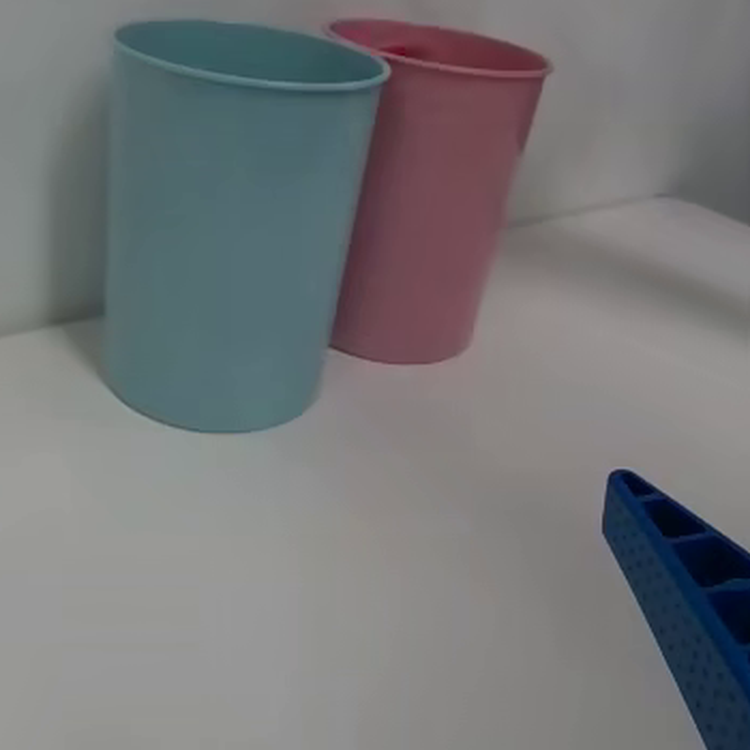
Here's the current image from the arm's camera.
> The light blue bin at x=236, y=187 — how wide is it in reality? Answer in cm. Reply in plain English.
The light blue bin at x=236, y=187 is approximately 13.6 centimetres in width.
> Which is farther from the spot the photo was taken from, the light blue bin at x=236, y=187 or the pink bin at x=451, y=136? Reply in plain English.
Comparing the pink bin at x=451, y=136 and the light blue bin at x=236, y=187, the more distant object is the pink bin.
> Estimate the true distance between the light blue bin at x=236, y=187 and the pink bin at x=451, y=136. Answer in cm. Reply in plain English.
The distance from the light blue bin at x=236, y=187 to the pink bin at x=451, y=136 is 16.5 centimetres.
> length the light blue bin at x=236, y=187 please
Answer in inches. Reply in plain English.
Measured along its longest side, the light blue bin at x=236, y=187 is about 10.4 inches.
